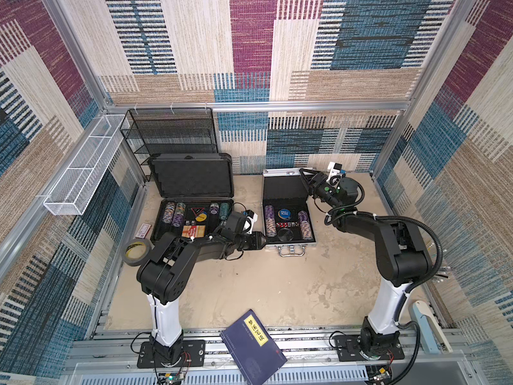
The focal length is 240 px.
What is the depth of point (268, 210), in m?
1.050
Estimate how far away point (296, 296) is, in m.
0.859
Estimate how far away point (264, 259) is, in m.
0.960
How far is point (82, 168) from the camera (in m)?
0.776
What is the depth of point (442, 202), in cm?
84.0
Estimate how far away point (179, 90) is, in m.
0.914
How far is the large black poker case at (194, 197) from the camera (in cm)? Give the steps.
True span ≈ 34.3 cm
Endpoints: (155, 197), (233, 197)
Span in pixels = 233 − 155 = 78 px
Depth = focal length × true span ÷ span in pixels = 240 × 34.3 ÷ 78 = 105.5 cm
